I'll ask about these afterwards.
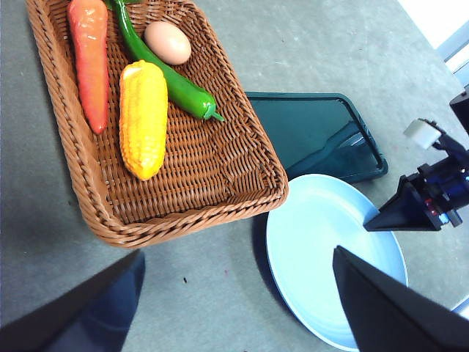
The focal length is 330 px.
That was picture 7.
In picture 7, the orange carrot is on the left.
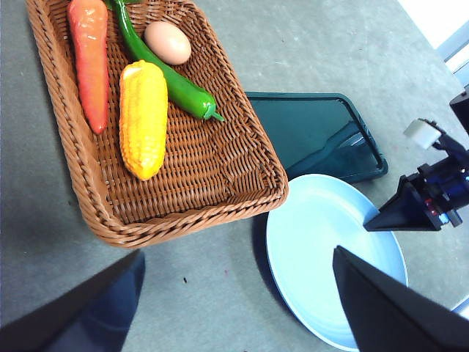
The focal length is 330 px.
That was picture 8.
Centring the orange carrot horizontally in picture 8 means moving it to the right.
